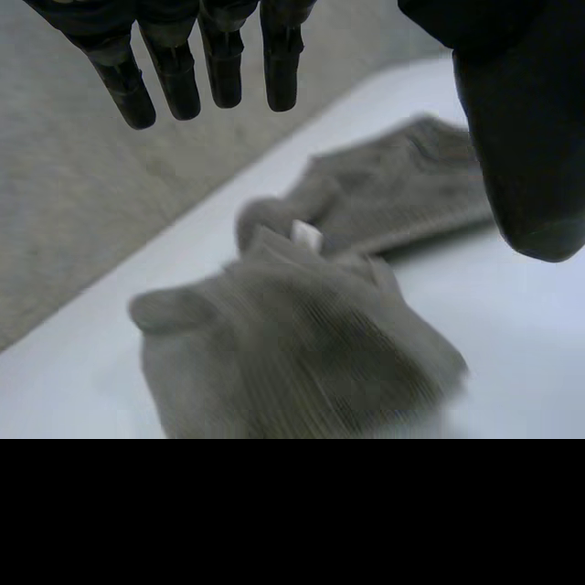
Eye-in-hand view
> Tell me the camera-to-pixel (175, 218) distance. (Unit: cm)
69.3 cm.
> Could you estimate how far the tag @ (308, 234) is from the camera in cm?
31.9 cm.
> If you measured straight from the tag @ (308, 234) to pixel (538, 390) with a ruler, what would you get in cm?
19.2 cm.
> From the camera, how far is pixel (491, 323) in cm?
23.3 cm.
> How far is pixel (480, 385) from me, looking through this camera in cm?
20.6 cm.
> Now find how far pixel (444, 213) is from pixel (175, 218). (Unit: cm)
53.2 cm.
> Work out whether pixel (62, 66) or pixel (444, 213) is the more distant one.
Pixel (62, 66).
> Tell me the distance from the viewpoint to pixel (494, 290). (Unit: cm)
25.2 cm.
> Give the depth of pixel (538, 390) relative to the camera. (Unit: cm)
18.9 cm.
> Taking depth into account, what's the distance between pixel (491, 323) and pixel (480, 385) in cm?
4.5 cm.
